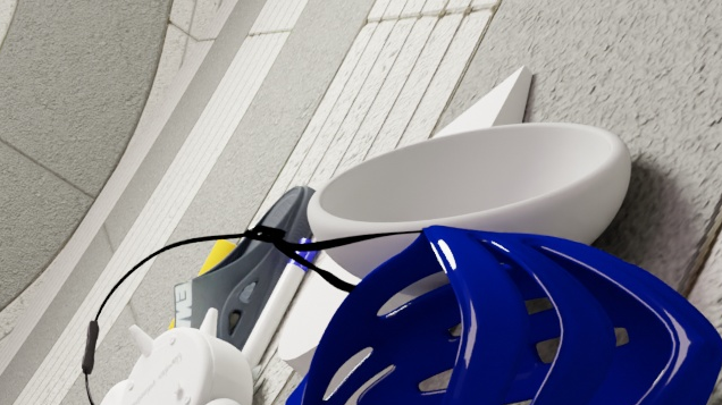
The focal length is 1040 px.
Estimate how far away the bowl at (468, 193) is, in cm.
59.0
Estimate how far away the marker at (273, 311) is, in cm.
95.4
